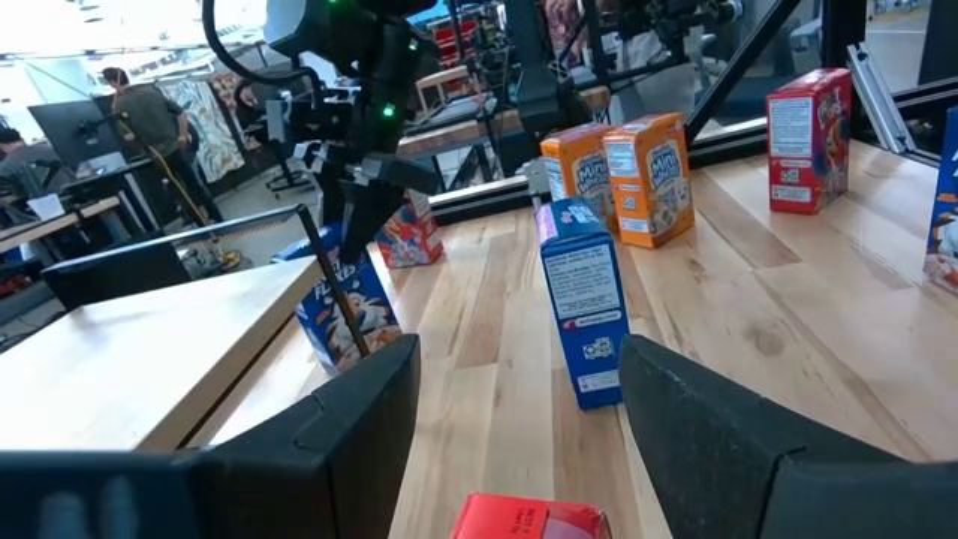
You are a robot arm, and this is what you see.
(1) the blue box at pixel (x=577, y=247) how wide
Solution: 4.0 centimetres.
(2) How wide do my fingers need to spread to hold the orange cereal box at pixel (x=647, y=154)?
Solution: 8.0 centimetres.
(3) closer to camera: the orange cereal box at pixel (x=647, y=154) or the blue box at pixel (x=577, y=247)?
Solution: The blue box.
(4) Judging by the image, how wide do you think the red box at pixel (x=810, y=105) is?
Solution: 8.3 centimetres.
